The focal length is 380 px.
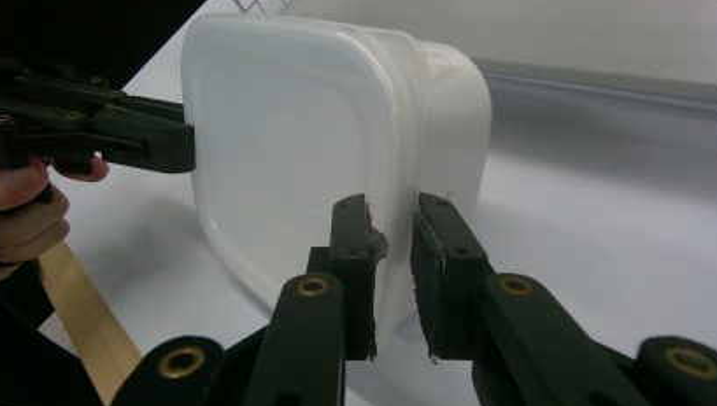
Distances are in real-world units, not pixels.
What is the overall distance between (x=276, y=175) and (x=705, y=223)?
6.65 inches

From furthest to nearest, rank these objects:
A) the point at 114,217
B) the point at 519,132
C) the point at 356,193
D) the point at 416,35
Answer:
the point at 114,217, the point at 416,35, the point at 519,132, the point at 356,193

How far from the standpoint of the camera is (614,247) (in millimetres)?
156

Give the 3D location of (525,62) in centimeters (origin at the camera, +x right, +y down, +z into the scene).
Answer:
(8.9, -7.6, 20.4)

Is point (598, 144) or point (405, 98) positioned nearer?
point (405, 98)

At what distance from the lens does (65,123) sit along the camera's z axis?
152 mm

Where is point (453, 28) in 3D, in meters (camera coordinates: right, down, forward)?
(0.060, -0.110, 0.241)

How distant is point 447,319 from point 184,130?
0.466 feet

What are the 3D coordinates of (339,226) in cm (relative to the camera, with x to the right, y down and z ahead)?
(-0.4, 0.5, 8.7)

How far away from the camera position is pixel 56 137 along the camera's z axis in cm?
15.2

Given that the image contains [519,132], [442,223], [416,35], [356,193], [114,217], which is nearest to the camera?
[442,223]

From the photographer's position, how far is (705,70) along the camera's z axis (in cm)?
16.1

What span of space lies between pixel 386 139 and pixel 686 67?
0.159 meters

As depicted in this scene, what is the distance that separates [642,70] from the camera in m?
0.172

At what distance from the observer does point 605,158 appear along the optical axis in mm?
175

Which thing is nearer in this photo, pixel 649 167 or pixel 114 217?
pixel 649 167

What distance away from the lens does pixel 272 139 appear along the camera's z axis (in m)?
0.145

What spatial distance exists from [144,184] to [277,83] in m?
0.252

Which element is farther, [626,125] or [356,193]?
[626,125]

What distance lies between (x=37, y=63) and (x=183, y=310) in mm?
153

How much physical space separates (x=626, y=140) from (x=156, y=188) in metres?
0.323

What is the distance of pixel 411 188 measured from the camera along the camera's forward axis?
0.319 feet

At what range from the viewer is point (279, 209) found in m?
0.163
